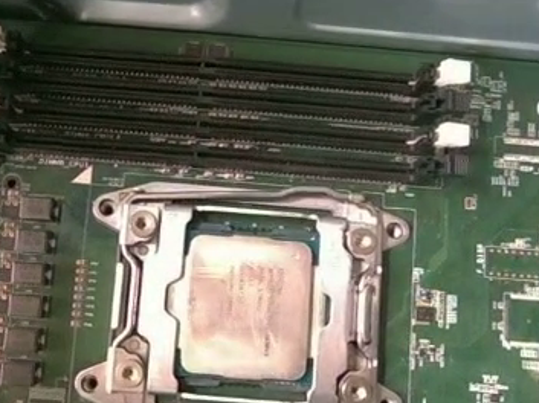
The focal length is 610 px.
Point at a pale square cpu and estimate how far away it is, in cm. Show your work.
Position in the image: (243, 304)
Opposite edges: (240, 378), (252, 235)
Size in the image = sqrt((252 - 240)^2 + (378 - 235)^2) = 144 px
Real size: about 4.4 cm
Distance = focal length * real size / size in the image = 610 * 4.4 / 144 = 18.6 cm
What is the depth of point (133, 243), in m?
0.190
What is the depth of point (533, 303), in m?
0.196
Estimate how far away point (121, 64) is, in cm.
20.0
